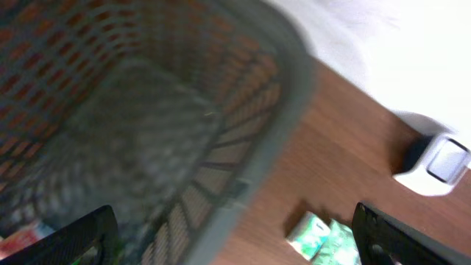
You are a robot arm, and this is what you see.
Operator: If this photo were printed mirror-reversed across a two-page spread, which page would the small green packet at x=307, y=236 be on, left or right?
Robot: left
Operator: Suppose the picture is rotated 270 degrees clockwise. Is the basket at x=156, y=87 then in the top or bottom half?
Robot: bottom
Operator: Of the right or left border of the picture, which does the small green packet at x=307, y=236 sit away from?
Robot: left
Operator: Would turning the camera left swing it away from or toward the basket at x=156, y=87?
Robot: toward
